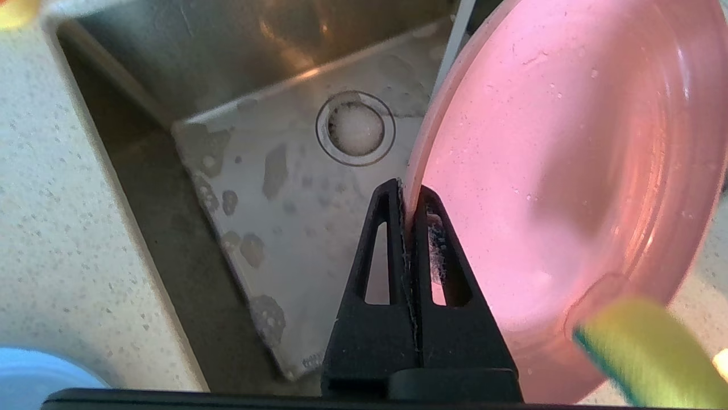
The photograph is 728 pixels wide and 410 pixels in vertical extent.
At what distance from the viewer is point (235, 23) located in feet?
1.37

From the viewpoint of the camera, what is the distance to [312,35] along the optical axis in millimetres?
495

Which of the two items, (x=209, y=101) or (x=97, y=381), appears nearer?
(x=97, y=381)

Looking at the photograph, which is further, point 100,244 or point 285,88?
point 285,88

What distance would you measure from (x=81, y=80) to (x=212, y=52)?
157 millimetres

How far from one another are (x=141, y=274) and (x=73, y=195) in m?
0.08

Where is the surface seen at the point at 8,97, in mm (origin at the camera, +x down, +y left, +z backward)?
(-87, 280, -287)

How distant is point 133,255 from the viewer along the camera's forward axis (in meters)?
0.27

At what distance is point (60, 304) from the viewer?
0.25 meters

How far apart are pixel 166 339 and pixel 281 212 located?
0.26 metres

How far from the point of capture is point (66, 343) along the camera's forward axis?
0.816 feet

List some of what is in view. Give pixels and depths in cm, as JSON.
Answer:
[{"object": "sink", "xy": [273, 171], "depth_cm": 51.5}, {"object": "round drain", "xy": [356, 128], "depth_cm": 54.9}]

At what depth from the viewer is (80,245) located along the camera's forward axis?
0.27 m

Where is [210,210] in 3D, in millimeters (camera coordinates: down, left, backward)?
(1, 205, -489)

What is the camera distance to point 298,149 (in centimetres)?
52.8

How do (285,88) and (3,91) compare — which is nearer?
(3,91)

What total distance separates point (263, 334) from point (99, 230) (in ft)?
0.82

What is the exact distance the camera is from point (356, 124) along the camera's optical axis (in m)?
0.55
